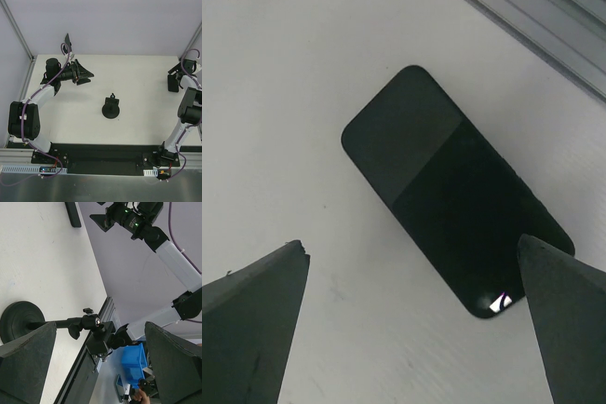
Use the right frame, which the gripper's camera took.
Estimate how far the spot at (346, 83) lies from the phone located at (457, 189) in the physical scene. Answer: 10 cm
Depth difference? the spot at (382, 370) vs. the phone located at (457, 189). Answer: 4 cm
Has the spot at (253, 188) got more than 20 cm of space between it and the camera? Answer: yes
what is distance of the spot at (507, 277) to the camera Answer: 20 cm
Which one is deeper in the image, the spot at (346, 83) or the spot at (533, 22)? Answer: the spot at (346, 83)
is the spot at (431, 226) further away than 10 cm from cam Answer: yes
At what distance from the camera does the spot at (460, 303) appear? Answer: 22 cm
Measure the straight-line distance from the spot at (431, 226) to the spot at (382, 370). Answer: 11 cm
